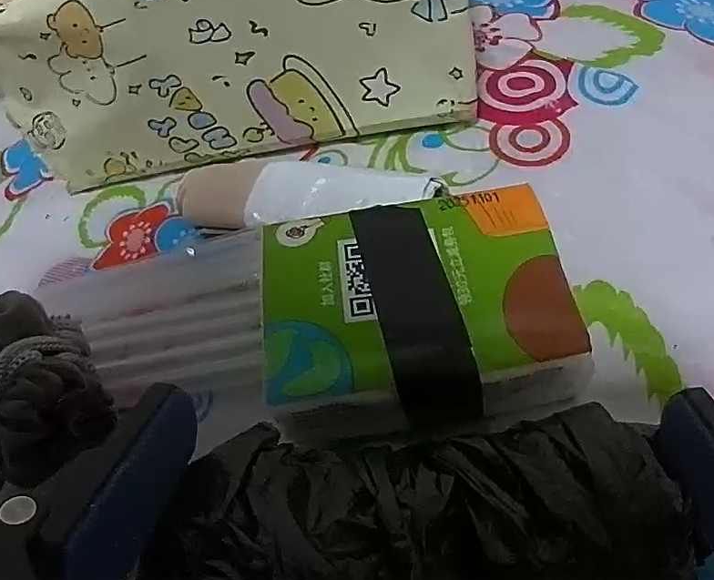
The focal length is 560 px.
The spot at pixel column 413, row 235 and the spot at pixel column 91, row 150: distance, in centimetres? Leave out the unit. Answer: 16.1
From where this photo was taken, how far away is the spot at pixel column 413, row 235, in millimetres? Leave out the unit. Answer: 135
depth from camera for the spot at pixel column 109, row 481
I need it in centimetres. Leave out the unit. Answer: 8.2
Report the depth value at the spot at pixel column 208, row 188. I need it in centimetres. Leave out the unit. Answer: 19.1
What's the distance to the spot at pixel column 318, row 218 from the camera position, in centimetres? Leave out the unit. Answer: 14.3
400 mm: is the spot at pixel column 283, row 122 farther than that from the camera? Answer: No.
